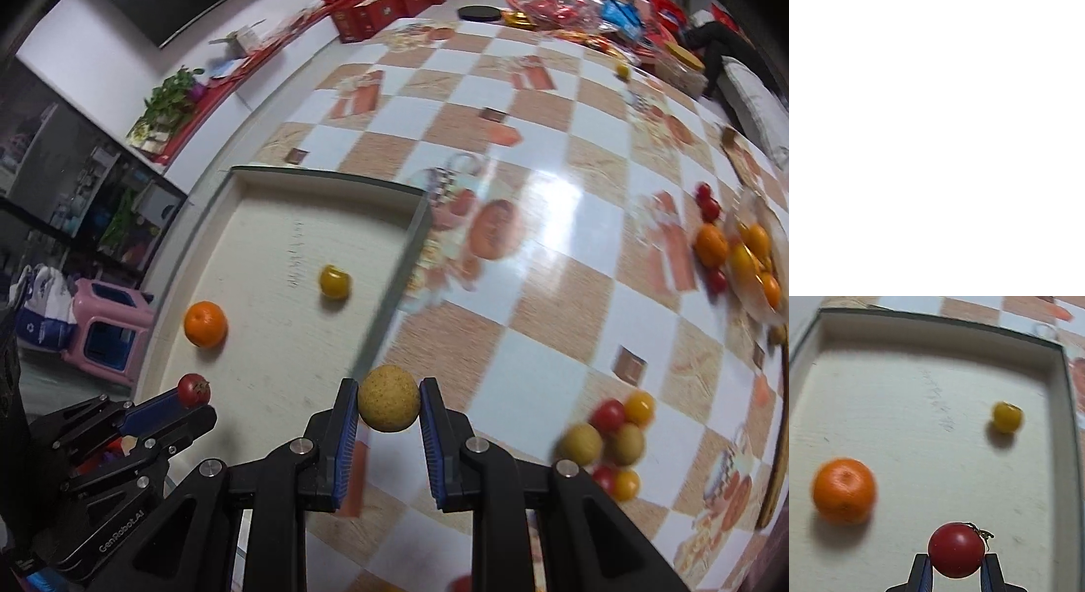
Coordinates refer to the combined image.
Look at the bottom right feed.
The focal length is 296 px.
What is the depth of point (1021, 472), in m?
0.207
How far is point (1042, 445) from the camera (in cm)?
21.8
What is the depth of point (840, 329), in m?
0.213
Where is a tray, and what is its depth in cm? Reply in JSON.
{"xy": [1070, 465], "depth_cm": 19.0}
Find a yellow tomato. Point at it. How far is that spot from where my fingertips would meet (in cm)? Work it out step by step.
Where the fingertips would meet: at (956, 563), depth ≈ 13.1 cm
Yellow tomato: at (1005, 416), depth ≈ 19.8 cm
Forward = object depth - fingertip depth = 19.8 - 13.1 = 6.7 cm
Right of the fingertips ≈ 3.4 cm
Down from the fingertips ≈ -8.3 cm
Straight-line distance = √(forward² + right² + down²) = √(6.7² + 3.4² + (-8.3)²) = 11.2 cm
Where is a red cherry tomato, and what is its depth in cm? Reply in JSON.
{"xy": [956, 550], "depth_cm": 11.1}
